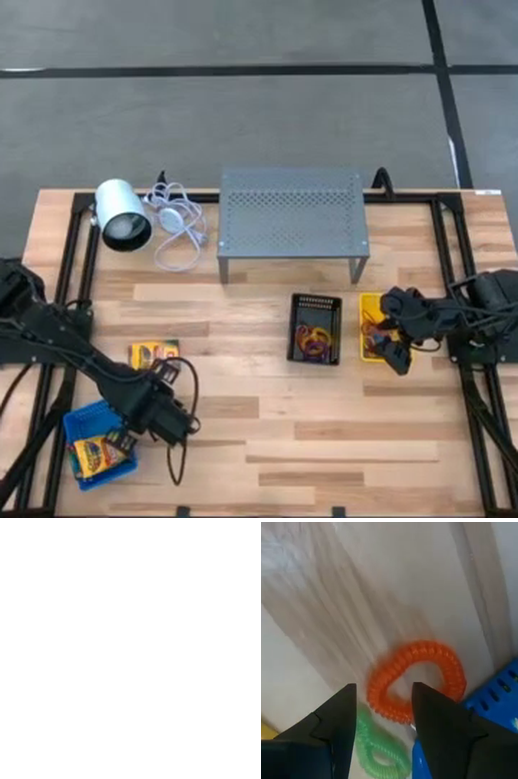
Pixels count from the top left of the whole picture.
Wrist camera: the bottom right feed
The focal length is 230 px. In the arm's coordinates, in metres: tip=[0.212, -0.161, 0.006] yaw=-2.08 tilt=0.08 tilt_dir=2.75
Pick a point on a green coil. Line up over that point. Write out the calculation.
Green coil: pixel (379, 747)
Where the gripper would land: (384, 672)
Gap right in the picture ≈ -0.001 m
Gap up in the picture ≈ -0.059 m
Picture right, in the arm's axes = (cos(yaw), sin(yaw)) = (cos(-2.08), sin(-2.08)) = (-0.487, -0.873)
Picture up, in the arm's axes = (-sin(yaw), cos(yaw)) = (0.873, -0.487)
Move = gap right × picture right + gap up × picture up = -0.001 × (-0.487, -0.873) + (-0.059) × (0.873, -0.487) = (-0.051, 0.030) m
Goal = tip + move = (0.212, -0.161) + (-0.051, 0.030) = (0.161, -0.131) m
Length of the move = √((-0.051)² + 0.030²) = 0.059 m
Lined up before the move (within 0.02 m)? 0.059 ≥ 0.02, so no
